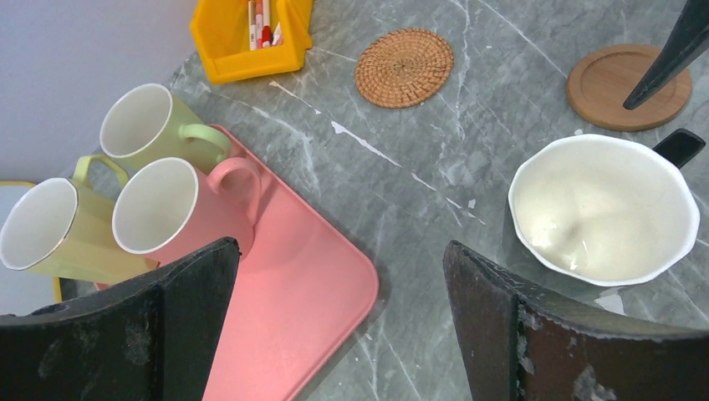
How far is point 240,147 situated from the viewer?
0.41m

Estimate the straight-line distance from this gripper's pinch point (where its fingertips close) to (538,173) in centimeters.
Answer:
13.7

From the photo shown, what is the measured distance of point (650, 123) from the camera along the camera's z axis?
0.29 metres

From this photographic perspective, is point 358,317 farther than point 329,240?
No

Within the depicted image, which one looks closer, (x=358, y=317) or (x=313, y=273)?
(x=358, y=317)

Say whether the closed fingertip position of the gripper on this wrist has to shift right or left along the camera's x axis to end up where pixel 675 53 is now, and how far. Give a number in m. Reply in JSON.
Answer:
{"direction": "right", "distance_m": 0.147}

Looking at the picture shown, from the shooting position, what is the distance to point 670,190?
18.1 cm

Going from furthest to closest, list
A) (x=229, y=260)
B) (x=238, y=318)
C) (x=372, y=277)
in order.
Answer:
(x=238, y=318) > (x=372, y=277) > (x=229, y=260)

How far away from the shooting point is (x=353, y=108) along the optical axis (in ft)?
1.30

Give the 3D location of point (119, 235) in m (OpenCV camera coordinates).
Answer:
(-0.184, 0.025, 0.280)

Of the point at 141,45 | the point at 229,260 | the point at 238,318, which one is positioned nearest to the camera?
the point at 229,260

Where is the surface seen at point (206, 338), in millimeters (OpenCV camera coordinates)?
(-48, 45, 118)

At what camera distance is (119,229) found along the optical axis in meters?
0.29

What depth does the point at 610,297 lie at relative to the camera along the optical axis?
26.0cm

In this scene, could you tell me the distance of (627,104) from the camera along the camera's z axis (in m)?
0.19

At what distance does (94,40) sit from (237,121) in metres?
0.20

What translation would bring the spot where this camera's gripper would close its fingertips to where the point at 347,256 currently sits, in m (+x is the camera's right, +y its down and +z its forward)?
(0.000, 0.031, 0.179)

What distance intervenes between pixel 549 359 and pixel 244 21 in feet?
1.78

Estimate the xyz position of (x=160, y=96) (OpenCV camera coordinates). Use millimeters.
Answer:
(-187, -103, 347)

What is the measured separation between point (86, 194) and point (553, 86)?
0.43 meters

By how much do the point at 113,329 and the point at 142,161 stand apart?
11.60 inches

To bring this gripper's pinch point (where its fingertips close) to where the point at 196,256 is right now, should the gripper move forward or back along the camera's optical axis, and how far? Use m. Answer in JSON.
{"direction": "back", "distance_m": 0.034}

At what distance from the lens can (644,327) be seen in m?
0.06

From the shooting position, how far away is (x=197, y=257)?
114 mm

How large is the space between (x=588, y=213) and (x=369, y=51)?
282 millimetres

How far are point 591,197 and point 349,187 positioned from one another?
20.2 cm

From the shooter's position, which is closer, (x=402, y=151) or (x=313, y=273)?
(x=313, y=273)
